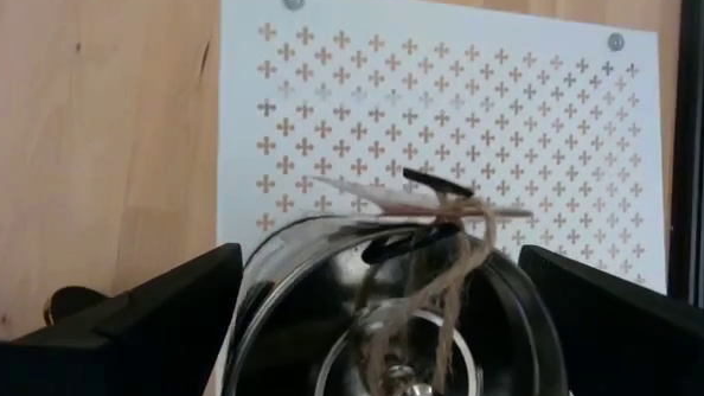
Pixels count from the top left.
Along the camera's viewing axis, the spot at (x=298, y=16) is 6.4 in out.
Depth-wise, of the spot at (x=125, y=2) and the spot at (x=693, y=216), the nearer is the spot at (x=125, y=2).
The range from the camera to the spot at (x=376, y=159) is 6.8 in.
Between the spot at (x=134, y=282) and the spot at (x=652, y=53), the more distant from the lens is the spot at (x=134, y=282).
